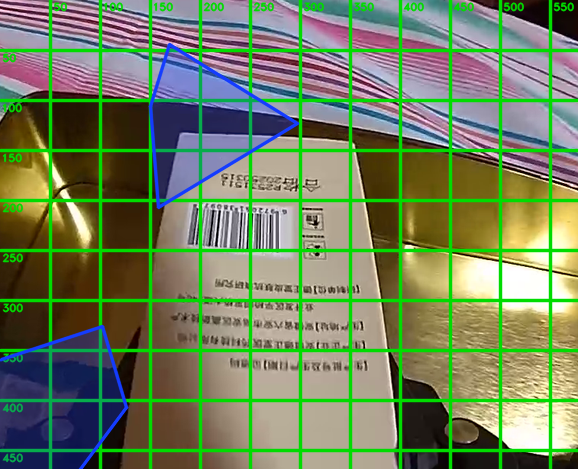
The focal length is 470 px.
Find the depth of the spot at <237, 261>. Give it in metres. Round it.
0.10 m
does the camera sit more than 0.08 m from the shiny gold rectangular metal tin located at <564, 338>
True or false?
True
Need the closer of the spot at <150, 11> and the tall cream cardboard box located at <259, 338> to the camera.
The tall cream cardboard box located at <259, 338>
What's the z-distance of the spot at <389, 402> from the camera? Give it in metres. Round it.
0.08 m
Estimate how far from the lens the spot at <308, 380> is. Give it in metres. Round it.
0.08 m
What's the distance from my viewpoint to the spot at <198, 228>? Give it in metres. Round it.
0.10 m
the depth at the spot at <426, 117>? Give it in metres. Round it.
0.20 m
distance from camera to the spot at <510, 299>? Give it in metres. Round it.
0.17 m
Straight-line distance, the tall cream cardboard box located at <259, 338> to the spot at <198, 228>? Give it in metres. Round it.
0.03 m
